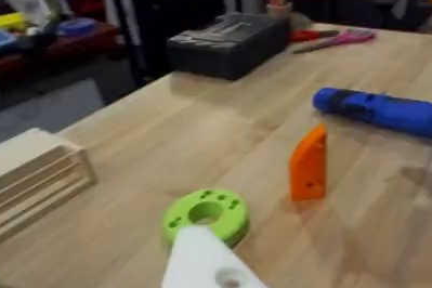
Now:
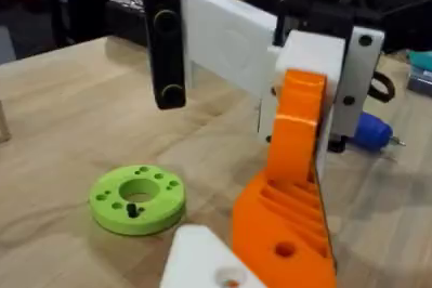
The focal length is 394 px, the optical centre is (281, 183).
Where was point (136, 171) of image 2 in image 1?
[202, 195]
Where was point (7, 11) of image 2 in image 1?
[94, 63]
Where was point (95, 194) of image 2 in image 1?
[168, 221]
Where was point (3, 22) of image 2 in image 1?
[91, 74]
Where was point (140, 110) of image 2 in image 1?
[204, 136]
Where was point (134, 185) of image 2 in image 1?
[202, 209]
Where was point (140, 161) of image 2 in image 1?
[206, 185]
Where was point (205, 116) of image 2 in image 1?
[263, 132]
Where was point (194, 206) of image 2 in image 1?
[257, 221]
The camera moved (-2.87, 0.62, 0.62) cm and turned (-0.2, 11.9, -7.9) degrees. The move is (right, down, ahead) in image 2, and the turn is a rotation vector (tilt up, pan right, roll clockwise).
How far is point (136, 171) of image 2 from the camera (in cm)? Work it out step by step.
In image 1: (202, 195)
Lens distortion: small
Without the rotation = (202, 195) rotated by (0.2, -11.9, 7.9) degrees = (111, 177)
Shift in x = 111 - 136 = -25 px
Pixels from centre = 111 - 281 = -170 px
Depth = (focal length × move right - pixels from centre × move ahead) / shift = (394 × (-2.87) - (-170) × 0.62) / (-25) = (-1130.78 - (-105.4)) / (-25) = -1025.38 / (-25) = 41.0 cm
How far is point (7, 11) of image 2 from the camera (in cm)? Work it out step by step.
In image 1: (94, 63)
Lens distortion: small
Without the rotation = (94, 63) rotated by (0.2, -11.9, 7.9) degrees = (3, 12)
Shift in x = 3 - 7 = -4 px, too small to triangulate
Estimated depth ≈ 291.2 cm
